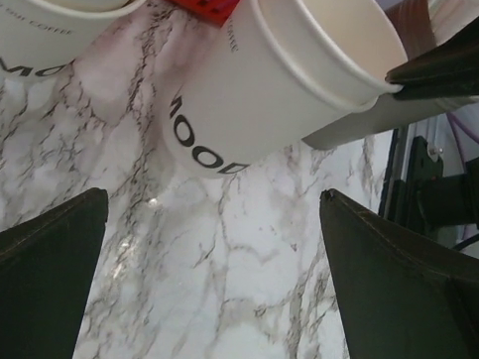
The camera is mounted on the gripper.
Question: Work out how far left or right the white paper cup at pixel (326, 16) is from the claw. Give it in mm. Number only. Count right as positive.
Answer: +62

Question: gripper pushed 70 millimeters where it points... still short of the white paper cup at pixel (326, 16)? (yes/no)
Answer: yes

